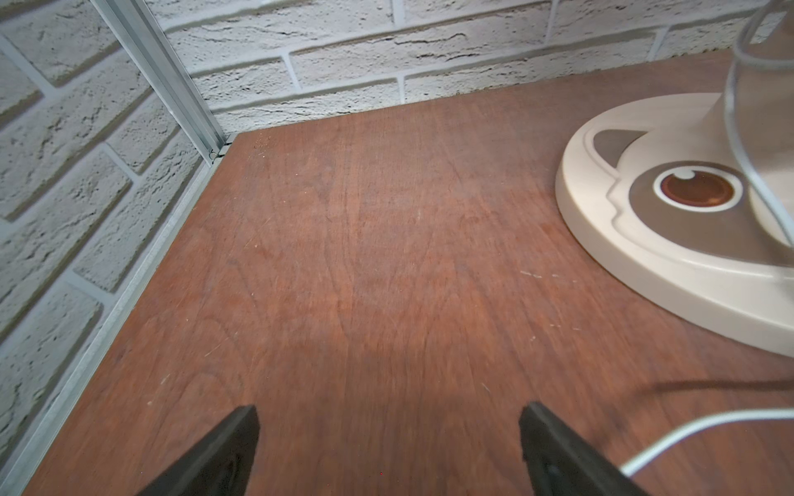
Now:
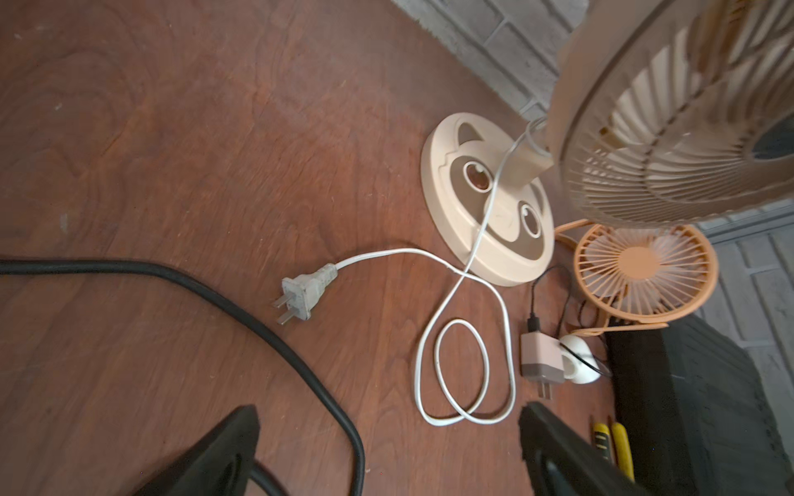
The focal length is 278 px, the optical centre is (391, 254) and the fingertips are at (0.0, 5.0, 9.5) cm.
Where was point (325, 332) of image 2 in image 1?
out of view
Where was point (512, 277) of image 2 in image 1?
out of view
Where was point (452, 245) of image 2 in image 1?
[749, 337]
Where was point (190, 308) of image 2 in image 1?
out of view
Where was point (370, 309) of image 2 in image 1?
out of view
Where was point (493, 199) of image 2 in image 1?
[772, 201]
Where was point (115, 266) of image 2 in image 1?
out of view
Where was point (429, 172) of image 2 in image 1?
[600, 240]
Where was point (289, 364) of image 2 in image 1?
out of view
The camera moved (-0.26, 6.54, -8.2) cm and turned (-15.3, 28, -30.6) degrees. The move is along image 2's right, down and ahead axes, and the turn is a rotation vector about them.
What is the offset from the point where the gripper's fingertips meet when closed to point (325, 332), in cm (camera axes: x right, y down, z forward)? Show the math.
Match in image 1: out of view, so can't triangulate
Depth by eye ≈ 20.3 cm
Right of the camera ≈ -4.8 cm
Down from the camera ≈ 5.3 cm
Offset = (right, down, depth) - fingertips = (-4.8, 5.3, 20.3) - (0.0, 5.0, 9.5) = (-4.8, 0.3, 10.8) cm
Between the fingers? no
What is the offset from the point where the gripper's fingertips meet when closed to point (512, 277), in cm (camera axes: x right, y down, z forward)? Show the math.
Match in image 1: out of view, so can't triangulate
Depth by eye ≈ 30.8 cm
Right of the camera ≈ 13.4 cm
Down from the camera ≈ 2.3 cm
Offset = (right, down, depth) - fingertips = (13.4, 2.3, 30.8) - (0.0, 5.0, 9.5) = (13.4, -2.7, 21.3) cm
Between the fingers? no
